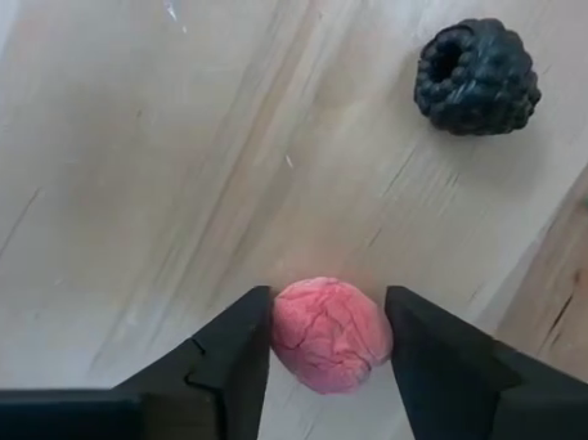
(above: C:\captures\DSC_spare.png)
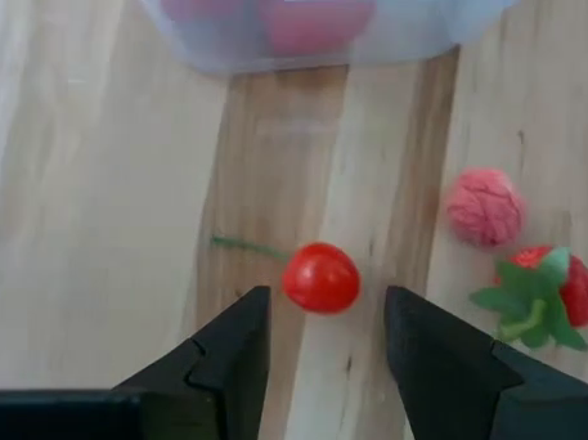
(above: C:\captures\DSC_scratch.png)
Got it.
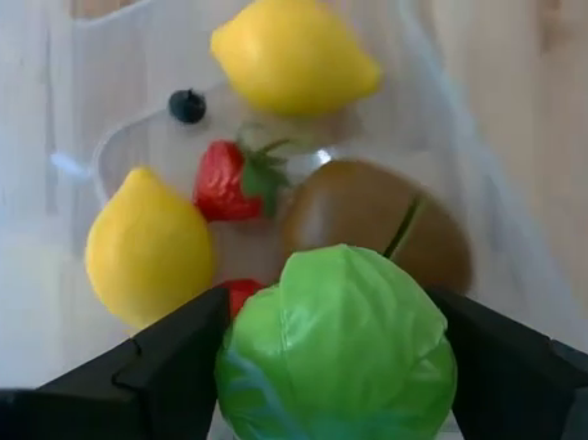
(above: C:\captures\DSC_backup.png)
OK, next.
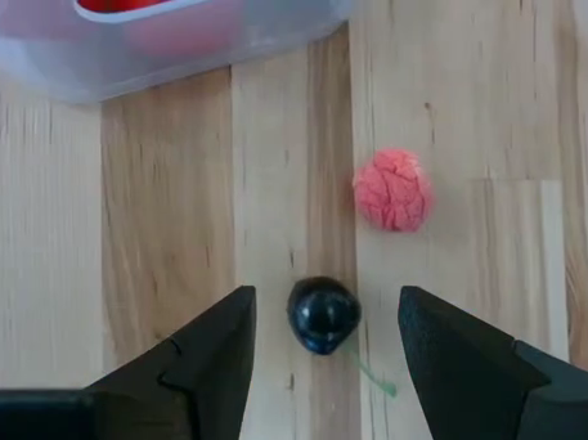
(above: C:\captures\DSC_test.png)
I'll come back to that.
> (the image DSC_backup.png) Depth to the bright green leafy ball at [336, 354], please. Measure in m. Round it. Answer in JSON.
{"value_m": 0.07}
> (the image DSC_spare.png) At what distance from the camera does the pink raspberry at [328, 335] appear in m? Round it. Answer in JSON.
{"value_m": 0.09}
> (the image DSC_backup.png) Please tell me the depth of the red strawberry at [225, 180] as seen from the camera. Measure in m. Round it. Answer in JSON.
{"value_m": 0.14}
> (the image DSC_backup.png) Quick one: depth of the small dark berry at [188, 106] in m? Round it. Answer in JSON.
{"value_m": 0.17}
